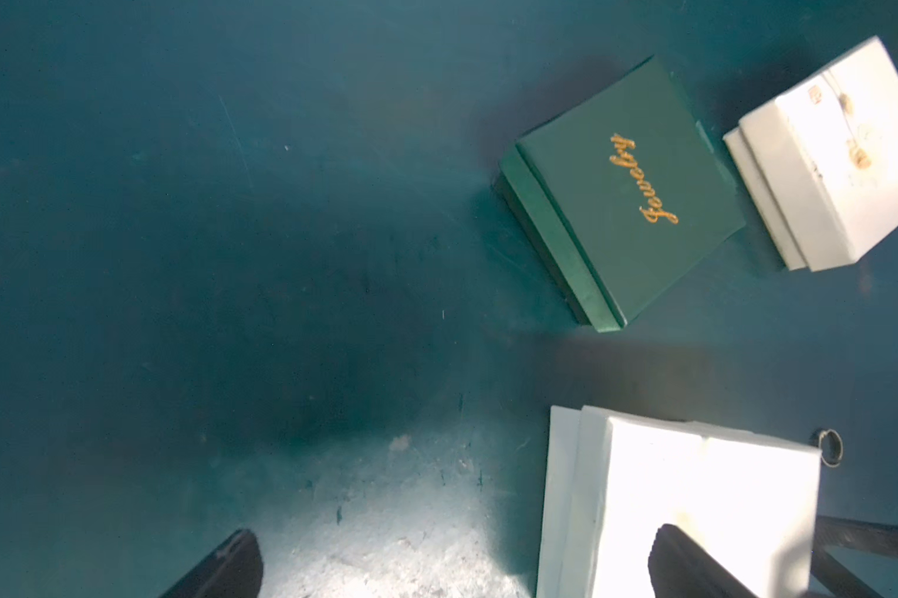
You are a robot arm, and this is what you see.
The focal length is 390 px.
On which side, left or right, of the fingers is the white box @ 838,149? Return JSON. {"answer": "right"}
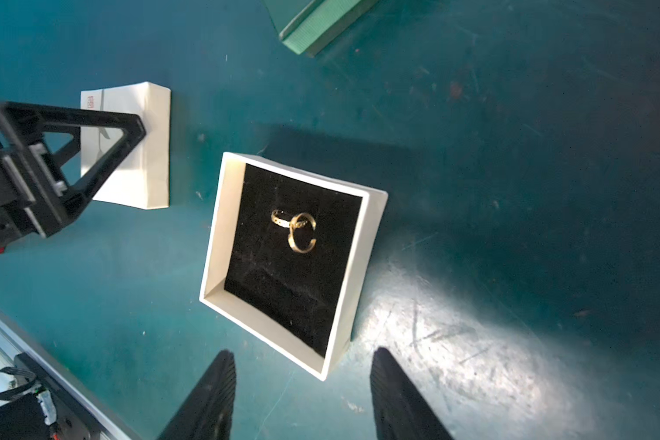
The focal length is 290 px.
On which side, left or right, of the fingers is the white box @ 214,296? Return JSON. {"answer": "left"}
